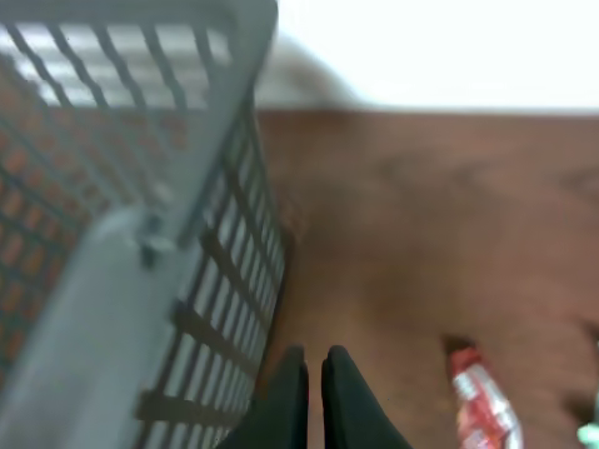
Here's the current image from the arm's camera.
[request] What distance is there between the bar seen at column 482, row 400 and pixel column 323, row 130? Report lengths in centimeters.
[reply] 33.4 centimetres.
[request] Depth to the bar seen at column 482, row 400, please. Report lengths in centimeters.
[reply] 30.5 centimetres.
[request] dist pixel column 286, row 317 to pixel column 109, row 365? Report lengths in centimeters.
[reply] 17.0 centimetres.
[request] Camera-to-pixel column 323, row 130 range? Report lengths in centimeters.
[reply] 49.6 centimetres.
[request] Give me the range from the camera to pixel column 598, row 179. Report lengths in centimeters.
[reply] 40.7 centimetres.
